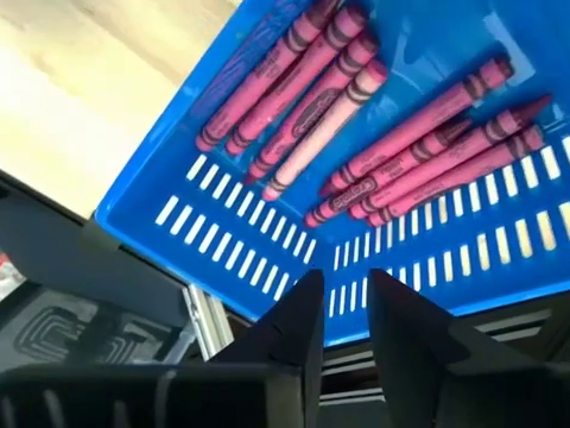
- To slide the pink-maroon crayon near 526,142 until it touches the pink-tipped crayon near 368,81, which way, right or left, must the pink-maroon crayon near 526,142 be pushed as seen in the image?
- left
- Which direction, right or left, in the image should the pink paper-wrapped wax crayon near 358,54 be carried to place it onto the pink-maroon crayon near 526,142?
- right
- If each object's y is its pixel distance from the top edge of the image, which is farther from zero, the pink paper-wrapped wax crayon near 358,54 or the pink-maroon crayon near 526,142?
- the pink-maroon crayon
